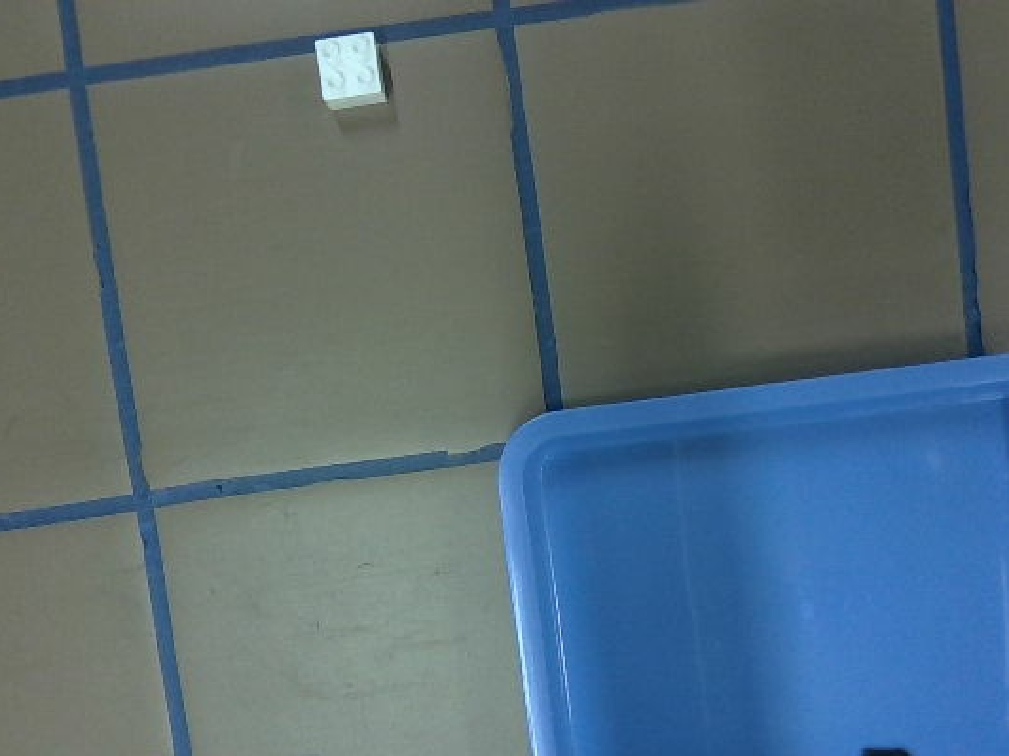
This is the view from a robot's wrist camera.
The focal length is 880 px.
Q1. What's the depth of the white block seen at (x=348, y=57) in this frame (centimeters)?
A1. 47.0 cm

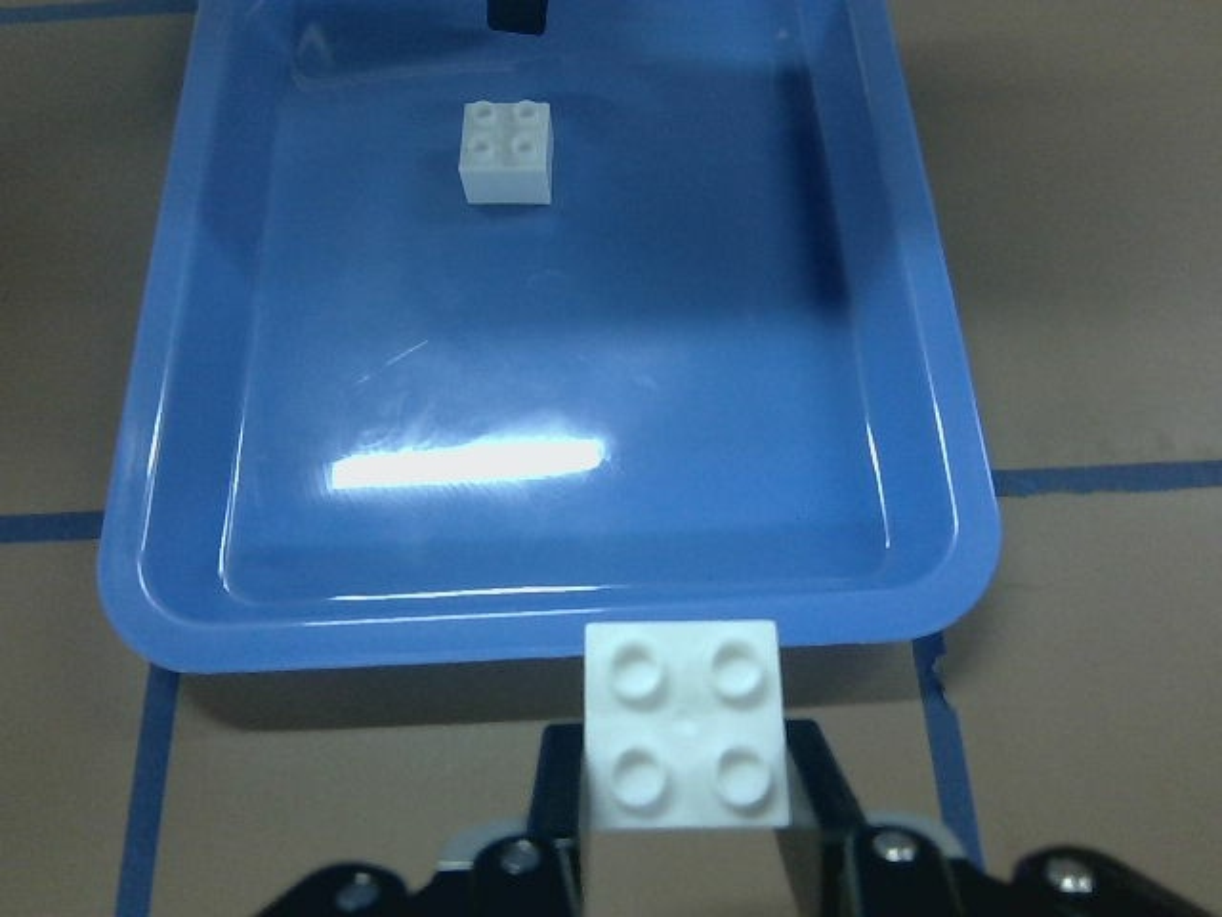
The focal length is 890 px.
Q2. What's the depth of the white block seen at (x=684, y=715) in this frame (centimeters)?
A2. 14.1 cm

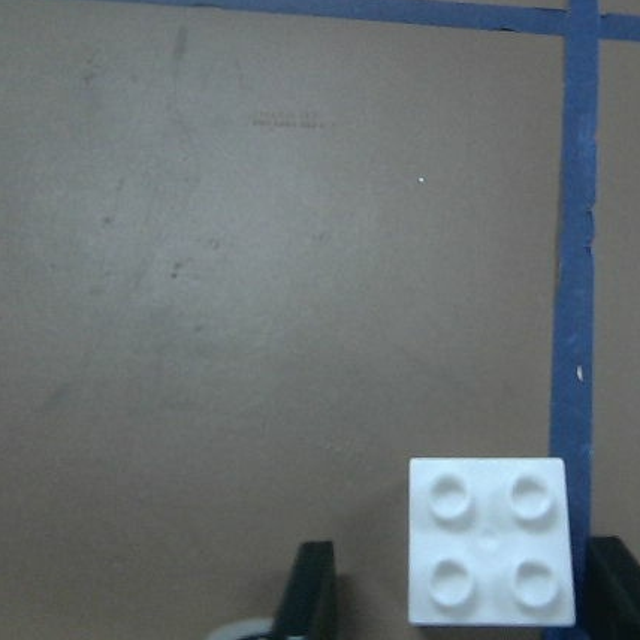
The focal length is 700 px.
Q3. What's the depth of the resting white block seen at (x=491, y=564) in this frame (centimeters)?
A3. 13.5 cm

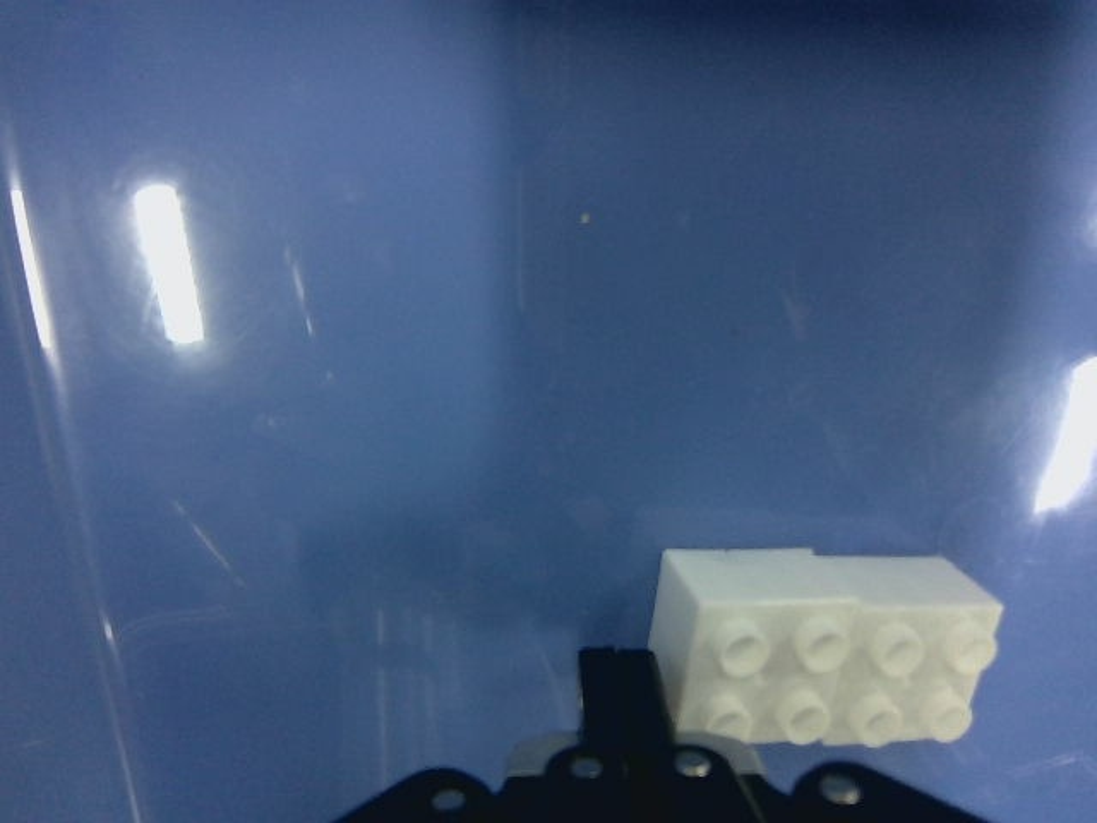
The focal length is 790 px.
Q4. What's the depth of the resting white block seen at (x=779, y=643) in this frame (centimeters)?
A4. 14.4 cm

